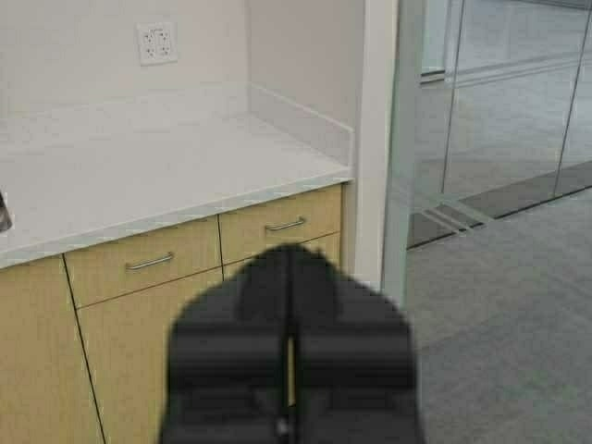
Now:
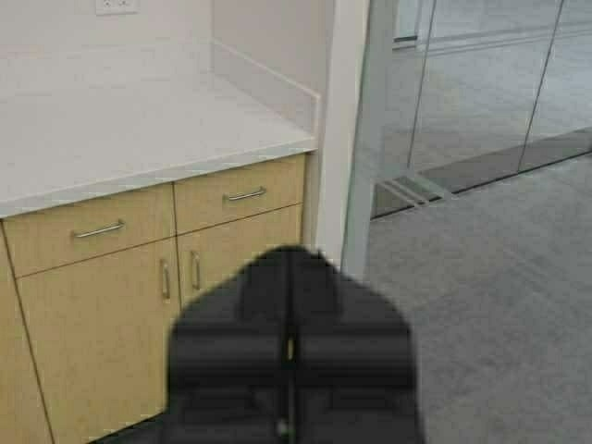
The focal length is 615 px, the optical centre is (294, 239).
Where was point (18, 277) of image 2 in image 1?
[78, 308]
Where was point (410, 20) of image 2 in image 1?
[436, 56]
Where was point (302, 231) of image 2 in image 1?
[340, 260]
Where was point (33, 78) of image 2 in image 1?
[88, 125]
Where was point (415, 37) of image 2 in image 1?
[443, 70]
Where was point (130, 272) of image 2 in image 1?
[181, 302]
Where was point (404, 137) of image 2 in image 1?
[435, 167]
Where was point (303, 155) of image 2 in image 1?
[340, 185]
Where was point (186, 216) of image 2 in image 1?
[231, 247]
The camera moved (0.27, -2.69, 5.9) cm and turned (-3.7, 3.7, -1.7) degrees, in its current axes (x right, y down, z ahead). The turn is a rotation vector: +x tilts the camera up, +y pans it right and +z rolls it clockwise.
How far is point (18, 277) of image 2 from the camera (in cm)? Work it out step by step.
Match in image 1: (78, 308)
Lens distortion: small
With the camera's turn undone = (78, 308) rotated by (3.7, -3.7, 1.7) degrees = (32, 262)
Shift in y = 262 - 277 = -15 px
Pixels from centre = 262 - 239 = 23 px
Depth = (focal length * move down - pixels from centre * move ahead) / shift = (615 * (-2.69) - 23 * 5.9) / (-15) = (-1654.35 - 135.7) / (-15) = -1790.05 / (-15) = 119.3 cm
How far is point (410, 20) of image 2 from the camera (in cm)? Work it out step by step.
Match in image 1: (436, 56)
Lens distortion: small
With the camera's turn undone = (436, 56) rotated by (3.7, -3.7, 1.7) degrees = (403, 18)
Shift in x = 403 - 410 = -7 px, too small to triangulate
Estimated depth ≈ 127.4 cm
